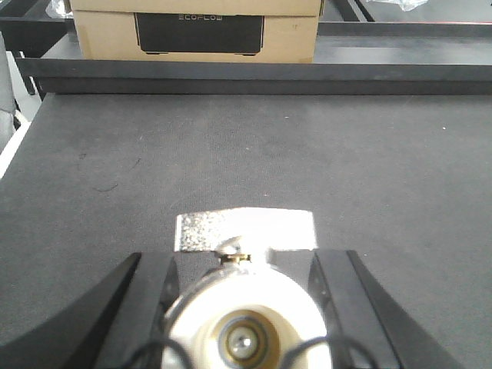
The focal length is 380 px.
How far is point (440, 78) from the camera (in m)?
0.84
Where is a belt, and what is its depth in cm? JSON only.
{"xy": [246, 154], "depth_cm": 69.7}
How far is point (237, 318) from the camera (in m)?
0.10
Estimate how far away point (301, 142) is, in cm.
72.7
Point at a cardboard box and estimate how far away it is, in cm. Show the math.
Location: (193, 31)
Opposite edges: (77, 31), (316, 31)
Size in pixels = 316 - 77 = 239 px
True size ≈ 47.4 cm
Distance from the camera = focal length * true size / size in pixels = 380 * 47.4 / 239 = 75.4 cm
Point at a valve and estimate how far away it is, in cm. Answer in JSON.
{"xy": [244, 324], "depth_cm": 9.9}
